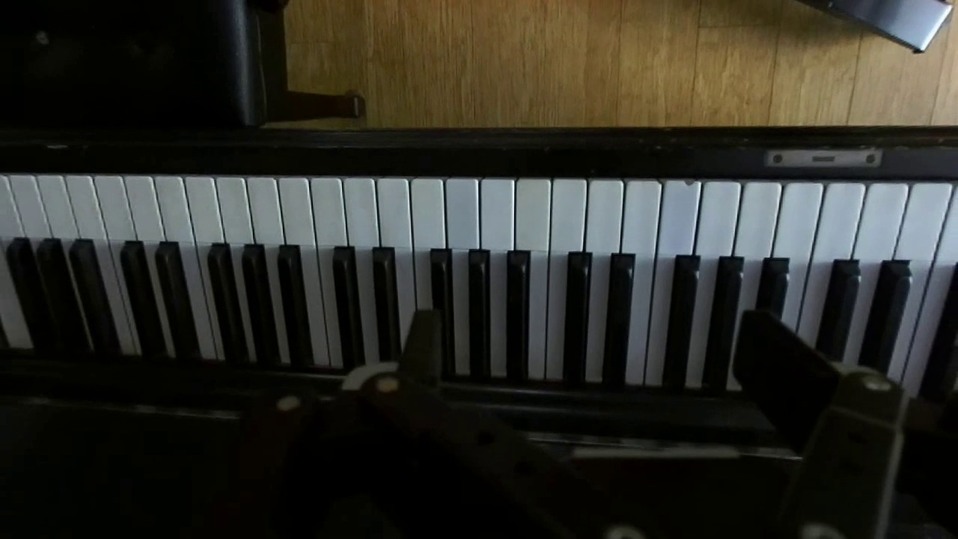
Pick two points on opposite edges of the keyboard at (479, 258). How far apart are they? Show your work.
True span ≈ 17.9 cm
Opposite edges: (479, 132), (479, 382)
Span in the image = 382 - 132 = 250 px
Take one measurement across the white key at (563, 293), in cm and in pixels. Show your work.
True span ≈ 14.4 cm
Opposite edges: (558, 380), (570, 179)
Span in the image = sqrt((570 - 558)^2 + (380 - 179)^2) = 201 px
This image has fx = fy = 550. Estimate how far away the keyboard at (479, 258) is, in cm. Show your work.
Distance = focal length * true span / span in the image = 550 * 17.9 / 250 = 39.4 cm
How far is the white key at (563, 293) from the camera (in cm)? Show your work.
Distance = focal length * true span / span in the image = 550 * 14.4 / 201 = 39.4 cm
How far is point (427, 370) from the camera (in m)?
0.127
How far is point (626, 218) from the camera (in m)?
0.352
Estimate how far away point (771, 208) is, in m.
0.338
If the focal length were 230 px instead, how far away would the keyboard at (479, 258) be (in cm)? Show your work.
Distance = focal length * true span / span in the image = 230 * 17.9 / 250 = 16.5 cm
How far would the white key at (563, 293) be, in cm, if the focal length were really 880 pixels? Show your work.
Distance = focal length * true span / span in the image = 880 * 14.4 / 201 = 63.0 cm
